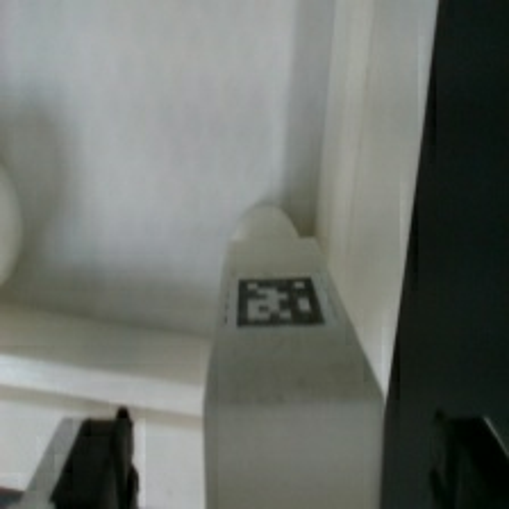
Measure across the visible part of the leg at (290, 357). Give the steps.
Physical size ≈ 3.0 cm
Edge pixels: (212, 357), (366, 357)
Size in pixels = 366 − 212 = 154 px
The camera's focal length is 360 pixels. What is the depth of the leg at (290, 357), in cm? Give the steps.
Depth = focal length × physical size / size in pixels = 360 × 3.0 / 154 = 7.0 cm
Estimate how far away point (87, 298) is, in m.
0.15
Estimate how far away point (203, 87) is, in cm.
14.1
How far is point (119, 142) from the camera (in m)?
0.14
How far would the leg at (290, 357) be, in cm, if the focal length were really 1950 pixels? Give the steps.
Depth = focal length × physical size / size in pixels = 1950 × 3.0 / 154 = 38.0 cm
